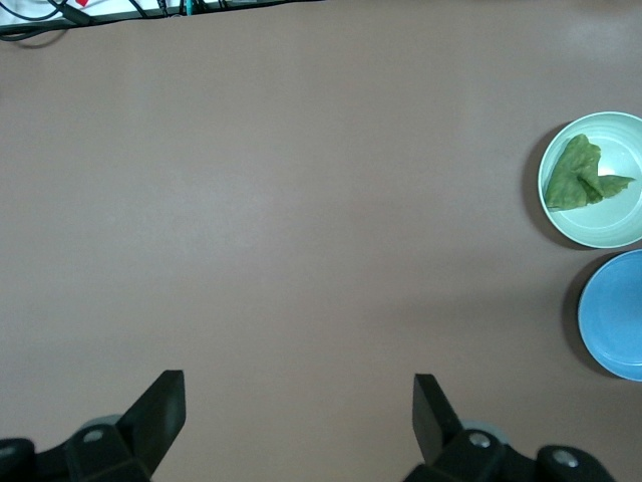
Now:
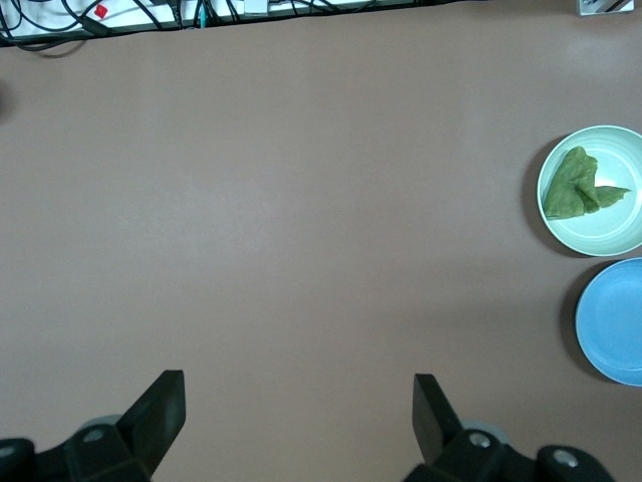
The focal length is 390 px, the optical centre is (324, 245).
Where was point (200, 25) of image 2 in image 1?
[186, 13]
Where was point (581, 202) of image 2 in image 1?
[584, 192]
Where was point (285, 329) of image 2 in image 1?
[279, 327]
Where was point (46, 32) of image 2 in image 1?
[25, 21]
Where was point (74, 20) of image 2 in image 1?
[54, 8]
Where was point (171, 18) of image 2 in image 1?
[155, 5]
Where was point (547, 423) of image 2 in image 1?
[549, 420]
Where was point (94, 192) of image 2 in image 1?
[80, 188]
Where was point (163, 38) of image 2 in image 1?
[147, 27]
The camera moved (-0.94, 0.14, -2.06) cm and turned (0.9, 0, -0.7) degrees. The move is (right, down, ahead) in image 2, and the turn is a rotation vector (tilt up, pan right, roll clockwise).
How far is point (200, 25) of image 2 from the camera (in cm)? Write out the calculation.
Same point in image 1: (186, 13)
Lens distortion: small
With the camera's turn undone = (186, 13) rotated by (-0.9, 0, 0.7) degrees = (190, 20)
Disparity in x = 190 - 200 = -10 px
Pixels from centre = 190 - 324 = -134 px
Depth = (focal length × move right - pixels from centre × move ahead) / disparity = (390 × (-0.94) - (-134) × (-2.06)) / (-10) = (-366.6 - 276.04) / (-10) = -642.64 / (-10) = 64.3 cm
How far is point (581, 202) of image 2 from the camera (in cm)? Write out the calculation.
Same point in image 1: (584, 192)
Lens distortion: small
With the camera's turn undone = (584, 192) rotated by (-0.9, 0, 0.7) degrees = (584, 201)
Disparity in x = 584 - 581 = 3 px, too small to triangulate
Depth by eye ≈ 59.4 cm
